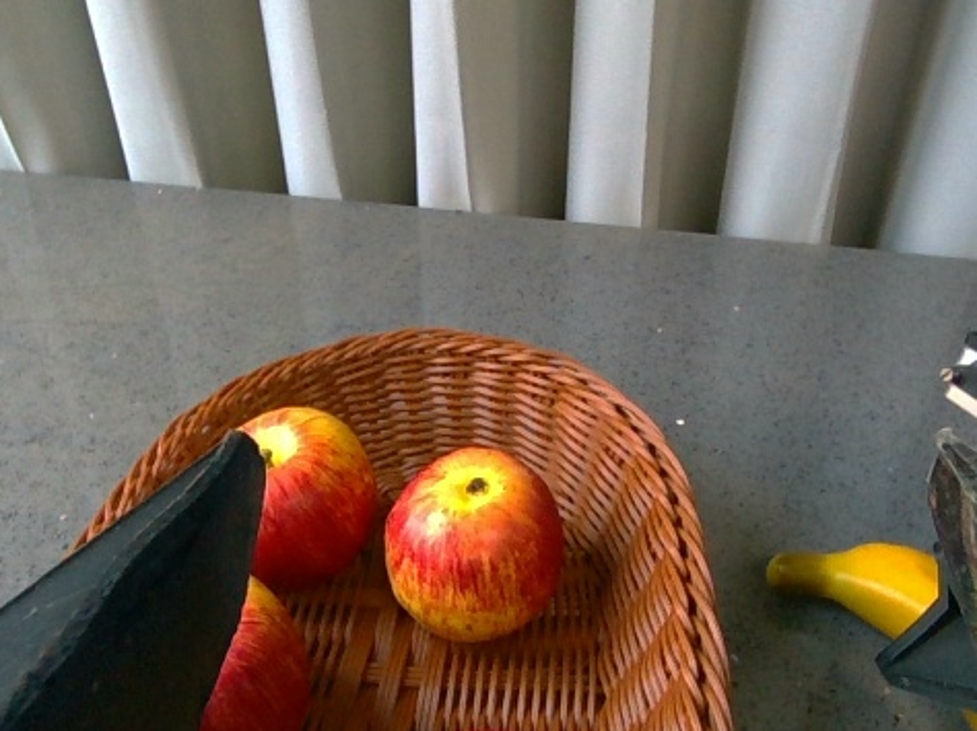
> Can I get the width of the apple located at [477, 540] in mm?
About 66 millimeters
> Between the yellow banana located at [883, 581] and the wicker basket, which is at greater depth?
The yellow banana
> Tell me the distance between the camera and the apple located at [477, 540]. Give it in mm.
About 289 millimeters
